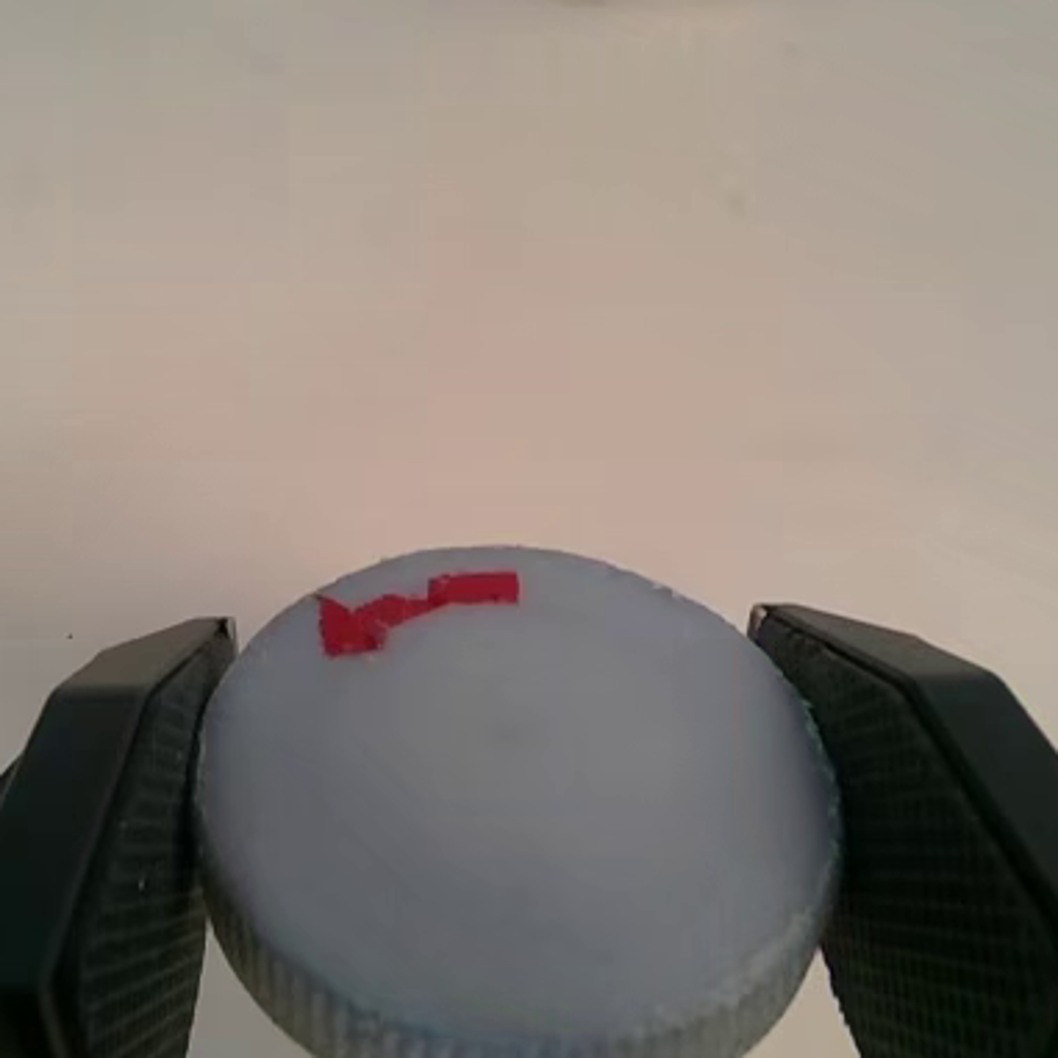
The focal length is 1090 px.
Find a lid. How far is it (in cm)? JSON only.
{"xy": [515, 820], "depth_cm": 7.4}
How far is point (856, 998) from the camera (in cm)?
7.9
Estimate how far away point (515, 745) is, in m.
0.079
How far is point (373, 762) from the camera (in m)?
0.078
